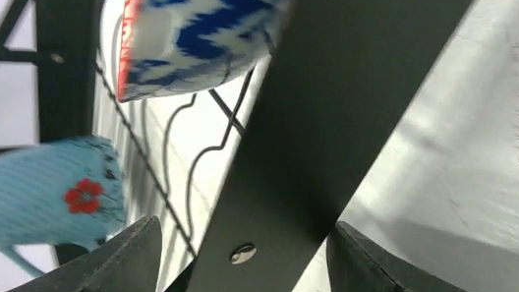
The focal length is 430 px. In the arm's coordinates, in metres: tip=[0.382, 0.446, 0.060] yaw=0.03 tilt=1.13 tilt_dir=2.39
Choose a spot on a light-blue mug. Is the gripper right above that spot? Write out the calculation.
Light-blue mug: pixel (42, 196)
Where the gripper would land: (336, 209)
Offset right in the picture ≈ -0.202 m
Offset up in the picture ≈ -0.024 m, after correcting for the viewing angle (in raw pixels, the point is above the landing spot)
Picture right, in the arm's axes = (cos(yaw), sin(yaw)) = (cos(0.03), sin(0.03)) = (1.000, 0.030)
Picture up, in the arm's axes = (-sin(yaw), cos(yaw)) = (-0.030, 1.000)
Move = offset right × picture right + offset up × picture up = -0.202 × (1.000, 0.030) + (-0.024) × (-0.030, 1.000) = (-0.201, -0.030) m
Target = tip + move = (0.382, 0.446) + (-0.201, -0.030) = (0.181, 0.416) m
Distance to move = √((-0.201)² + (-0.030)²) = 0.203 m
Lined up (within 0.02 m)? 0.203 ≥ 0.02, so no
